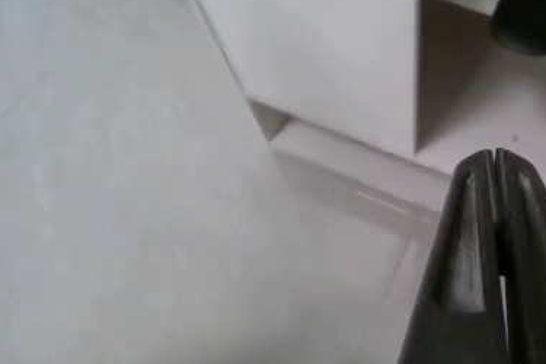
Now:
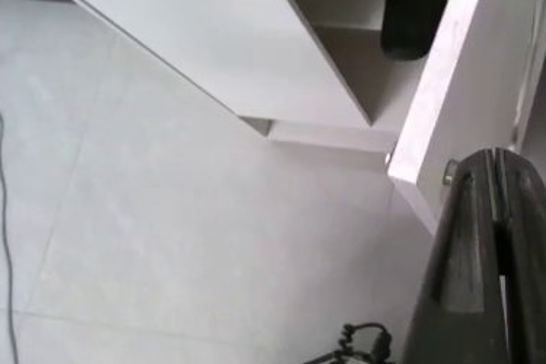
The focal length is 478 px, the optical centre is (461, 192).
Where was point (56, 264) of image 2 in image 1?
out of view
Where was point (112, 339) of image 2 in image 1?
out of view
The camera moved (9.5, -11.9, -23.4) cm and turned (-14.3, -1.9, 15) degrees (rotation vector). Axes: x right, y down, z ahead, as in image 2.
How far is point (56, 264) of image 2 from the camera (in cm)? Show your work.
In image 1: out of view, so can't triangulate
Estimated depth ≈ 114.5 cm
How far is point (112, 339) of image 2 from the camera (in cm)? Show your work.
In image 1: out of view, so can't triangulate
Estimated depth ≈ 109.9 cm
